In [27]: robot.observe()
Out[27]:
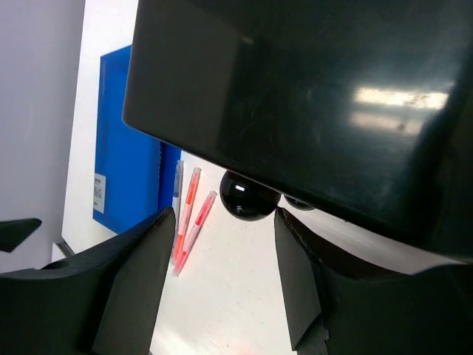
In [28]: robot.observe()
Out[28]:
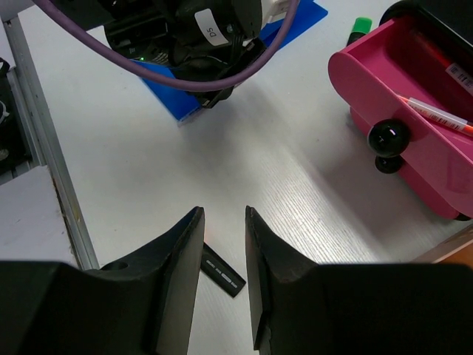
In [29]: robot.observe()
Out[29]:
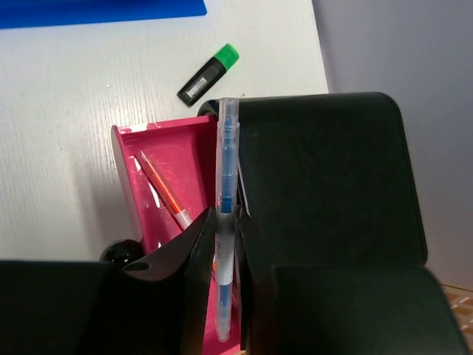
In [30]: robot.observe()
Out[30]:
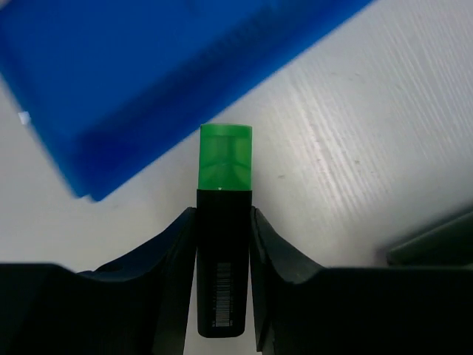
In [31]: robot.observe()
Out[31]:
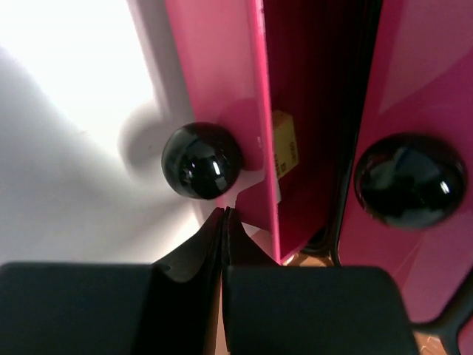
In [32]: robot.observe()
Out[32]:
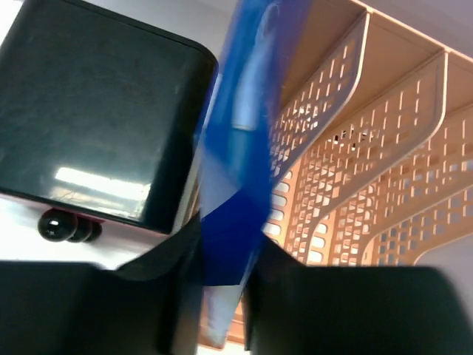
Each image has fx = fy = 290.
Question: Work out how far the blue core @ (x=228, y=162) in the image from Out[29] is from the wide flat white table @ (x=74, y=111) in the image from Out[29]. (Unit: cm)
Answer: 26.6 cm

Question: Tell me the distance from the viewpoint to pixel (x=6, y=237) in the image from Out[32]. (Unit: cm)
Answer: 36.9 cm

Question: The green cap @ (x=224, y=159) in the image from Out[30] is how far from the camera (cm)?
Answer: 13.8 cm

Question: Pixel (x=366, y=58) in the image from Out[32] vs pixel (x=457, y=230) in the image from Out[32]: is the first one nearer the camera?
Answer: yes

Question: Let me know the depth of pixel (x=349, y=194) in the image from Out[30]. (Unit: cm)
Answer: 23.6 cm

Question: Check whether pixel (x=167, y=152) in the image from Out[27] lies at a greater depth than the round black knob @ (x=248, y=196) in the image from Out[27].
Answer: yes

